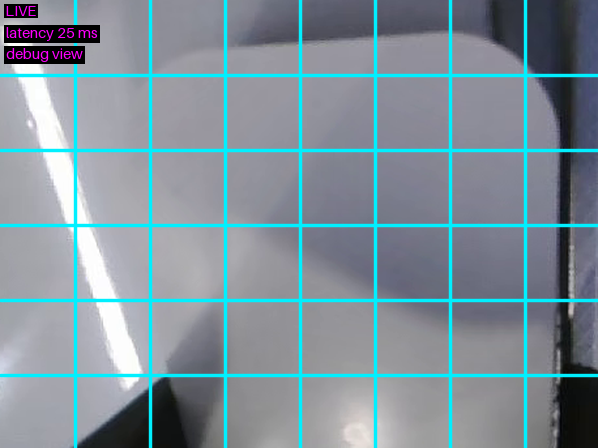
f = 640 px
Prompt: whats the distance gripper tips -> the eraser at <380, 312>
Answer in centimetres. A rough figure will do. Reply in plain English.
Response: Straight-line range from the fingertips to the eraser at <380, 312>: 3 cm.

